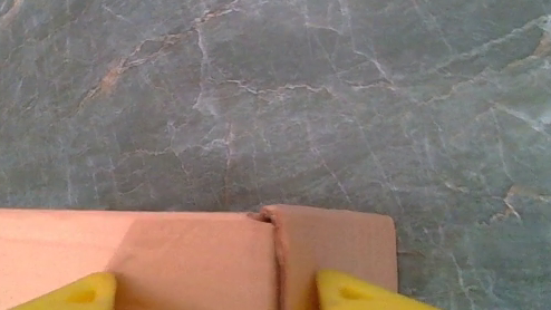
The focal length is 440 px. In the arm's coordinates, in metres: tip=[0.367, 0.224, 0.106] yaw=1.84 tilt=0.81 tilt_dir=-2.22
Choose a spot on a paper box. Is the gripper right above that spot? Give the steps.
Paper box: pixel (181, 269)
Spot straight below the gripper: (219, 294)
Gap right in the picture ~ 0.001 m
Gap up in the picture ~ 0.007 m
Picture right, in the arm's axes = (cos(yaw), sin(yaw)) = (cos(1.84), sin(1.84)) = (-0.266, 0.964)
Picture up, in the arm's axes = (-sin(yaw), cos(yaw)) = (-0.964, -0.266)
Move = gap right * picture right + gap up * picture up = 0.001 * (-0.266, 0.964) + 0.007 * (-0.964, -0.266) = (-0.007, -0.001) m
Goal = tip + move = (0.367, 0.224) + (-0.007, -0.001) = (0.360, 0.223) m
Length of the move = sqrt((-0.007)**2 + (-0.001)**2) = 0.007 m
Lined up (within 0.02 m)? 0.007 < 0.02, so yes
